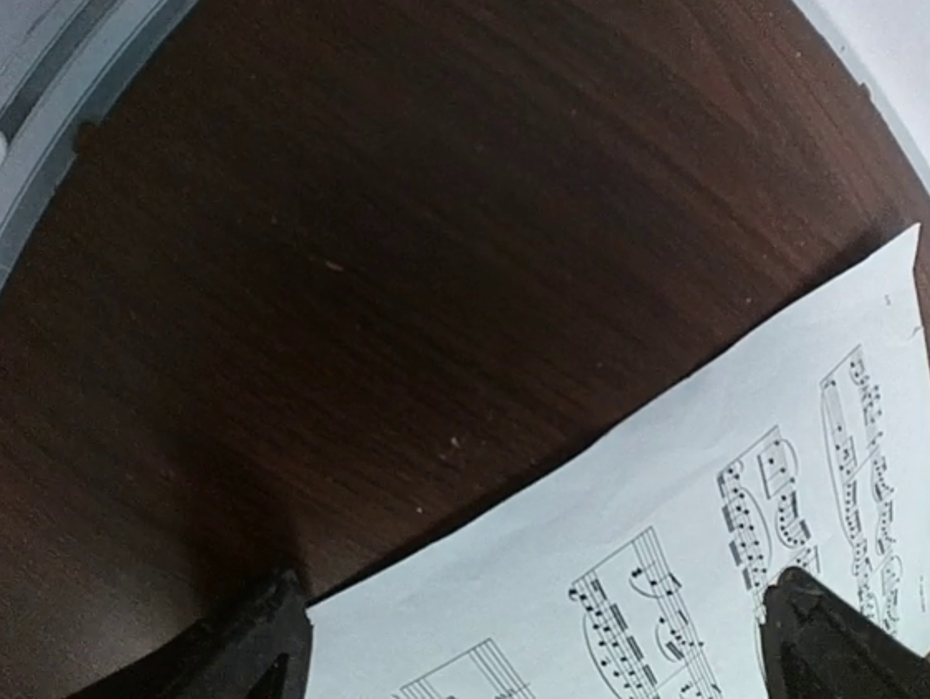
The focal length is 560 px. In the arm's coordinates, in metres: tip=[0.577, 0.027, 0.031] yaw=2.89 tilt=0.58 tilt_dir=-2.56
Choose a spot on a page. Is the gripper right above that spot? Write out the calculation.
Page: pixel (715, 517)
Going straight down, the gripper lands at: (498, 565)
Offset right in the picture ≈ 0.061 m
Offset up in the picture ≈ 0.000 m
Picture right, in the arm's axes = (cos(yaw), sin(yaw)) = (cos(2.89), sin(2.89)) = (-0.969, 0.249)
Picture up, in the arm's axes = (-sin(yaw), cos(yaw)) = (-0.249, -0.969)
Move = offset right × picture right + offset up × picture up = 0.061 × (-0.969, 0.249) + 0.000 × (-0.249, -0.969) = (-0.059, 0.015) m
Target = tip + move = (0.577, 0.027) + (-0.059, 0.015) = (0.518, 0.042) m
Length of the move = √((-0.059)² + 0.015²) = 0.061 m
Lined up (within 0.02 m)? 0.061 ≥ 0.02, so no
